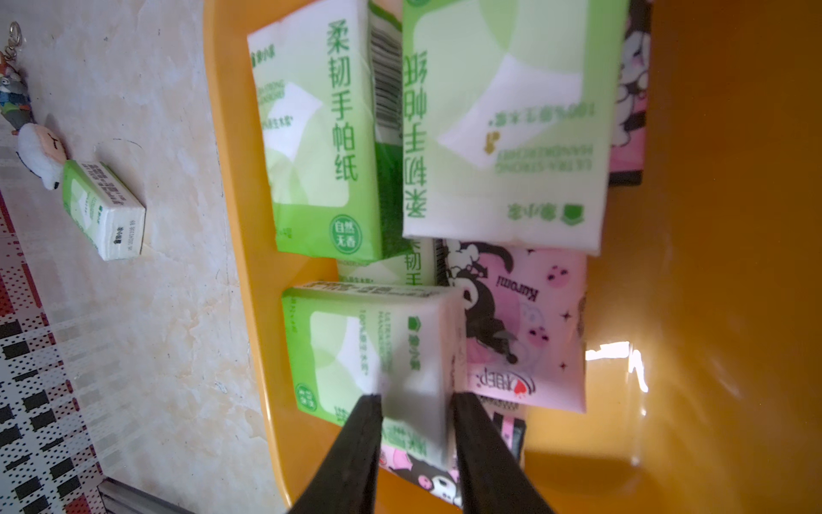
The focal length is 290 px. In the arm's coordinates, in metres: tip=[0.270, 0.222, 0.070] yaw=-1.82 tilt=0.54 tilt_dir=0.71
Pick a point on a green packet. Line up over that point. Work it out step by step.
Green packet: pixel (355, 347)
Where the gripper would land: (412, 418)
Error right in the image ≈ -0.023 m
Error up in the image ≈ 0.018 m
Image right, in the arm's axes = (cos(yaw), sin(yaw)) = (cos(-1.82), sin(-1.82)) = (-0.247, -0.969)
Image up, in the arm's axes = (-sin(yaw), cos(yaw)) = (0.969, -0.247)
Move = error right × image right + error up × image up = -0.023 × (-0.247, -0.969) + 0.018 × (0.969, -0.247) = (0.023, 0.018) m
Goal = tip + move = (0.270, 0.222) + (0.023, 0.018) = (0.293, 0.240) m
Distance to move = √(0.023² + 0.018²) = 0.029 m
Lined up already (within 0.02 m)? 0.029 ≥ 0.02, so no
